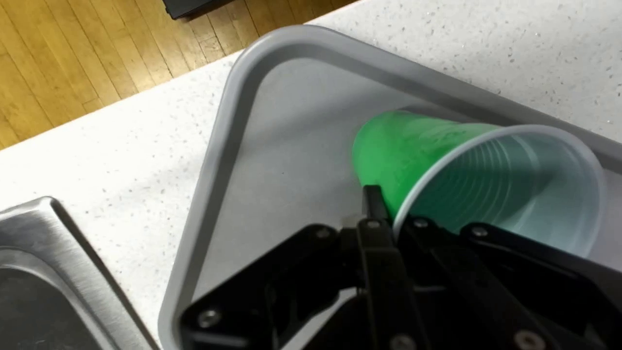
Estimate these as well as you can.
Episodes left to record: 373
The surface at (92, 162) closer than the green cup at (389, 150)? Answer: Nope
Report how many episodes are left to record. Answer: 373 episodes
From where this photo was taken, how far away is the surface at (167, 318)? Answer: Around 11.4 inches
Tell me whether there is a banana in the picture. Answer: No, there is no banana in the picture.
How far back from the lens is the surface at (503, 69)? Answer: Around 10.3 inches
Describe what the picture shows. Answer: A black robotic gripper is at a cup lying on its side in a grey tray, on a speckled white countertop with a metal sink edge at the left and a wooden floor beyond.
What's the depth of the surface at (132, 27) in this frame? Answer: Around 40.7 inches
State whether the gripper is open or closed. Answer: The gripper looks closed or nearly closed, with its fingertips together at the rim of the cup.
